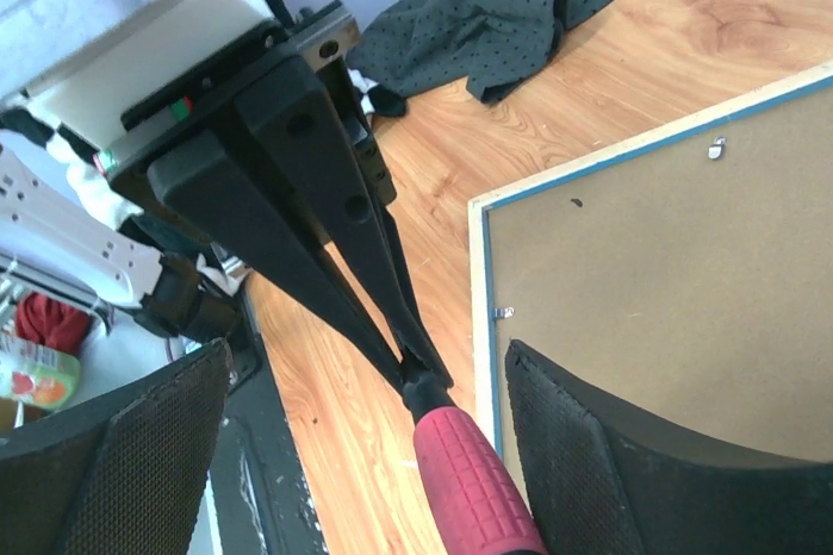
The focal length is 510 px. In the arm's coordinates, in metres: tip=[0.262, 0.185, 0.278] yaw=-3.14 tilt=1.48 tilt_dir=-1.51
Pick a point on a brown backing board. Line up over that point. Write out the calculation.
Brown backing board: at (702, 286)
Spot straight below the gripper: (419, 385)
Error right in the image ≈ 0.101 m
Error up in the image ≈ 0.126 m
Image right, in the arm's axes = (cos(yaw), sin(yaw)) = (cos(-3.14), sin(-3.14)) = (-1.000, -0.002)
Image up, in the arm's axes = (-sin(yaw), cos(yaw)) = (0.002, -1.000)
Move = error right × image right + error up × image up = 0.101 × (-1.000, -0.002) + 0.126 × (0.002, -1.000) = (-0.101, -0.126) m
Target = tip + move = (0.262, 0.185) + (-0.101, -0.126) = (0.161, 0.059) m
Length of the move = √((-0.101)² + (-0.126)²) = 0.161 m
Lined up before moving (within 0.02 m)? 0.161 ≥ 0.02, so no
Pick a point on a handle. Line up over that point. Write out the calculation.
Handle: at (491, 541)
Spot straight below the gripper: (419, 385)
Error right in the image ≈ 0.032 m
Error up in the image ≈ -0.052 m
Image right, in the arm's axes = (cos(yaw), sin(yaw)) = (cos(-3.14), sin(-3.14)) = (-1.000, -0.002)
Image up, in the arm's axes = (-sin(yaw), cos(yaw)) = (0.002, -1.000)
Move = error right × image right + error up × image up = 0.032 × (-1.000, -0.002) + (-0.052) × (0.002, -1.000) = (-0.032, 0.052) m
Target = tip + move = (0.262, 0.185) + (-0.032, 0.052) = (0.230, 0.237) m
Length of the move = √((-0.032)² + 0.052²) = 0.061 m
Lined up before moving (within 0.02 m)? 0.061 ≥ 0.02, so no
